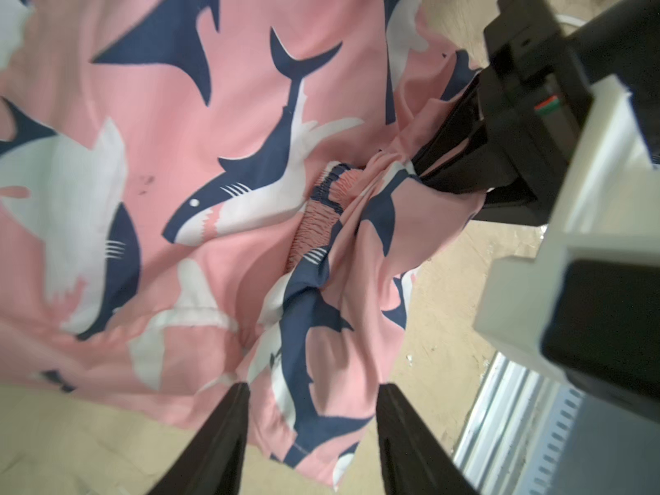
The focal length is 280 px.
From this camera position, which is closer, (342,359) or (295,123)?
(342,359)

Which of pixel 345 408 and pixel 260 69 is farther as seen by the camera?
pixel 260 69

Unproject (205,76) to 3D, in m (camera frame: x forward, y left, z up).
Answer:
(0.147, 0.068, 0.087)

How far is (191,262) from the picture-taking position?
14.9cm

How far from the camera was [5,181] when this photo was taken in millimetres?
124

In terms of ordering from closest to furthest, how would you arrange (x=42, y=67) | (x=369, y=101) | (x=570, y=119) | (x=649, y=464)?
(x=570, y=119), (x=42, y=67), (x=369, y=101), (x=649, y=464)

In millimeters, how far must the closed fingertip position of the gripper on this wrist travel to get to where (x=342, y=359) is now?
43

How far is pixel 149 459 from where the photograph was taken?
0.162m

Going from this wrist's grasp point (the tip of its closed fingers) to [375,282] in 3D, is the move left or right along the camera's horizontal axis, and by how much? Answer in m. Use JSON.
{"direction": "right", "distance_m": 0.027}

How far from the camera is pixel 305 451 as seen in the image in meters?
0.134

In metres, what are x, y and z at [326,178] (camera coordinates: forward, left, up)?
(0.178, 0.003, 0.041)

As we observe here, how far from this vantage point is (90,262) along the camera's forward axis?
137 mm

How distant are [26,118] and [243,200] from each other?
0.345 ft

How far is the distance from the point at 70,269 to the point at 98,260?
12 mm

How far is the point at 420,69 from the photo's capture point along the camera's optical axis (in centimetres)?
20.1

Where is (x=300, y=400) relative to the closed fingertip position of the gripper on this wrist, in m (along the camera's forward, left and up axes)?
(0.038, 0.011, -0.020)

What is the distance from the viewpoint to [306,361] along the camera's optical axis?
0.141 metres

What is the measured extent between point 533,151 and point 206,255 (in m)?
0.158

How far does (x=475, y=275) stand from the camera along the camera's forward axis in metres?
0.244

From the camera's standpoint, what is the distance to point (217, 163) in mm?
157

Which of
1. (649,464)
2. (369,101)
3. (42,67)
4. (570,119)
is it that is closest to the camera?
(570,119)

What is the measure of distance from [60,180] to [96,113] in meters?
0.035

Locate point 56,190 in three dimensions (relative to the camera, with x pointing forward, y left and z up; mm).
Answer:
(128, 132, 26)

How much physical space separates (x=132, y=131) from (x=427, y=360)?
0.248 meters

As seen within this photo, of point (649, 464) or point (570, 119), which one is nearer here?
point (570, 119)

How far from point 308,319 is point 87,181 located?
12.7 centimetres

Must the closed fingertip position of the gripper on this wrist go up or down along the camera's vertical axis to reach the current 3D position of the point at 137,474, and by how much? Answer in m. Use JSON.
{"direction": "down", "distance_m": 0.076}
